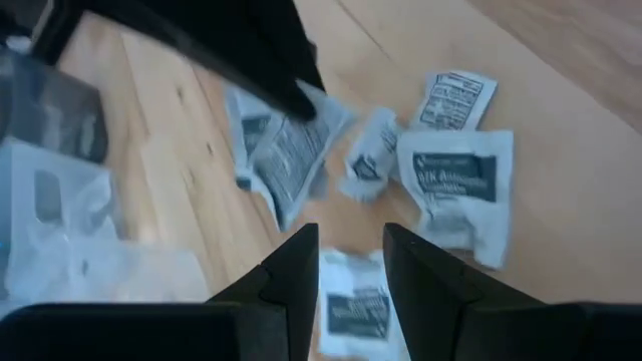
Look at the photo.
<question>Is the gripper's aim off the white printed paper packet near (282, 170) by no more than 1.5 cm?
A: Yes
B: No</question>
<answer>B: No</answer>
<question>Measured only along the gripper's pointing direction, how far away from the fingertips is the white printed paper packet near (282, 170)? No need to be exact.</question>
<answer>1 cm</answer>
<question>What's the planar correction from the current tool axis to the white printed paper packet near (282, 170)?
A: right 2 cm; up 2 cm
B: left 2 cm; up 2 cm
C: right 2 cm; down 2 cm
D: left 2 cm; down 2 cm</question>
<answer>B: left 2 cm; up 2 cm</answer>
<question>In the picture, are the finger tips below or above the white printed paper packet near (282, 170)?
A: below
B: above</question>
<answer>A: below</answer>
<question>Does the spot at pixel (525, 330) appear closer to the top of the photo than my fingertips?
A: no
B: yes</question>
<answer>A: no</answer>
